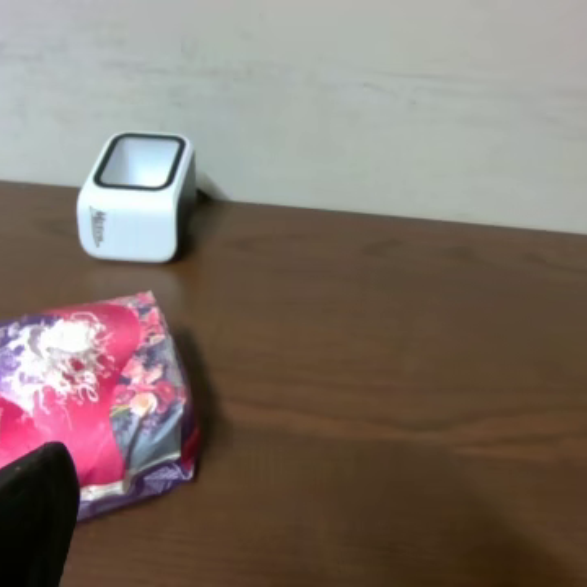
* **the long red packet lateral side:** Left
